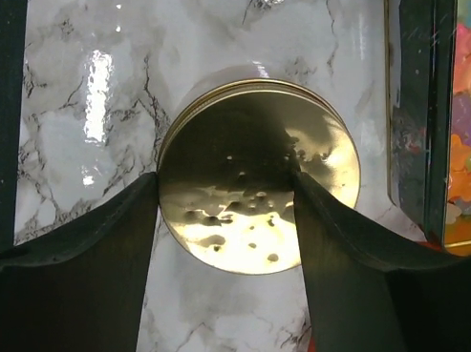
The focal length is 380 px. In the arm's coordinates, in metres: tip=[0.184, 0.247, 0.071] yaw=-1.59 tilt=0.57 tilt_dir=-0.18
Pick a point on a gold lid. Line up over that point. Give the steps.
Gold lid: at (231, 152)
Where the gripper would land: (226, 182)
Gap right in the picture ~ 0.003 m
Gap up in the picture ~ 0.013 m
Picture right, in the arm's axes = (cos(yaw), sin(yaw)) = (cos(-1.59), sin(-1.59)) = (-0.019, -1.000)
Picture up, in the arm's axes = (-sin(yaw), cos(yaw)) = (1.000, -0.019)
Move = gap right * picture right + gap up * picture up = 0.003 * (-0.019, -1.000) + 0.013 * (1.000, -0.019) = (0.013, -0.003) m
Target = tip + move = (0.184, 0.247) + (0.013, -0.003) = (0.197, 0.244) m
Length of the move = sqrt(0.013**2 + (-0.003)**2) = 0.013 m
Lined up before the move (within 0.02 m)? 0.013 < 0.02, so yes
